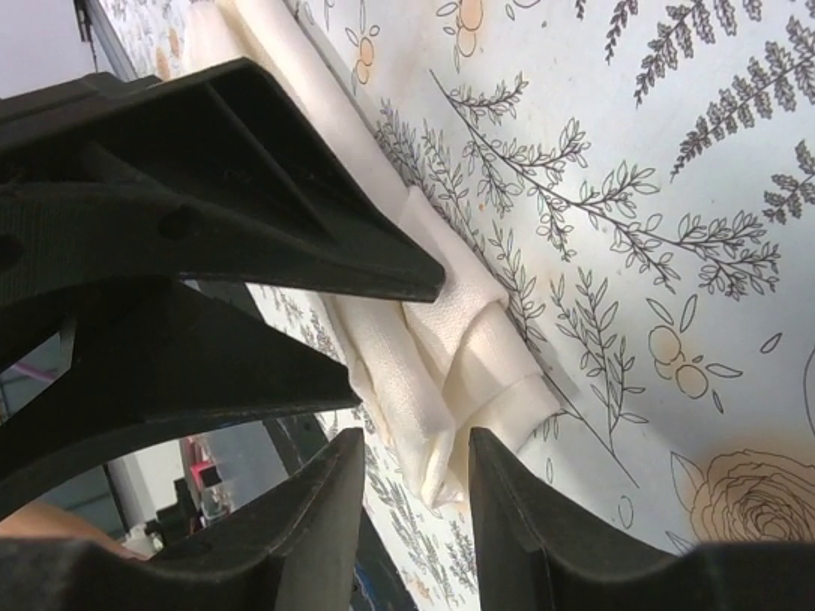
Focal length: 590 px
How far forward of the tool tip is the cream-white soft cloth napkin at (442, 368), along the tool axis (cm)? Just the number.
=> 3.7
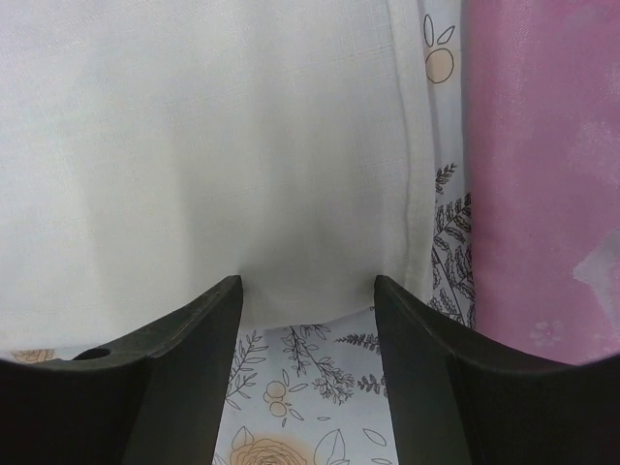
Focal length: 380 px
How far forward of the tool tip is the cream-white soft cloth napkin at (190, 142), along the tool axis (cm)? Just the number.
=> 4.5
